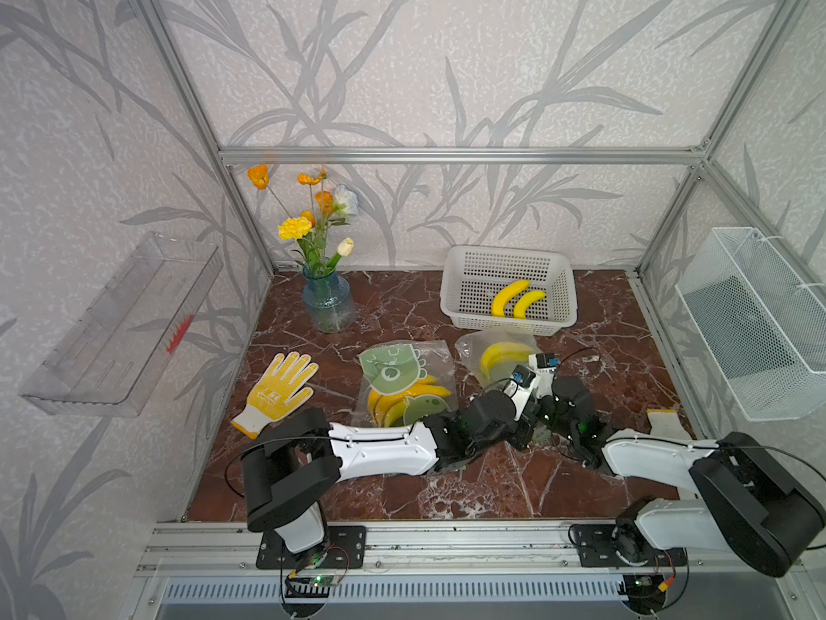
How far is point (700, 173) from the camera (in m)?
0.966
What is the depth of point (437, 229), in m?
1.168
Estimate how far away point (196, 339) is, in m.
0.920
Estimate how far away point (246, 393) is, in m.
0.963
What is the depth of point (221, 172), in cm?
97.2
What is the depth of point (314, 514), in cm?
57.6
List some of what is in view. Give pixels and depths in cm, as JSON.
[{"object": "aluminium front rail", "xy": [174, 547], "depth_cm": 76.0}, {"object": "blue glass vase", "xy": [328, 301], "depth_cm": 100.3}, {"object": "artificial flower bouquet", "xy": [309, 230], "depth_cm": 87.9}, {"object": "yellow work glove", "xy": [281, 390], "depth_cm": 95.8}]
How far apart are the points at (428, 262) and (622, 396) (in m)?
0.673
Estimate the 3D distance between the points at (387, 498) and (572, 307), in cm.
63.7
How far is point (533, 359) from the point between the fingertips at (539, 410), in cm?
10.3
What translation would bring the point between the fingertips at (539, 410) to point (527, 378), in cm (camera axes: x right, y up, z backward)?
-4.7, 8.3, 10.3
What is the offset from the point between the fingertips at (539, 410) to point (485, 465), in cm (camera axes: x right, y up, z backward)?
-9.9, -14.0, -7.4
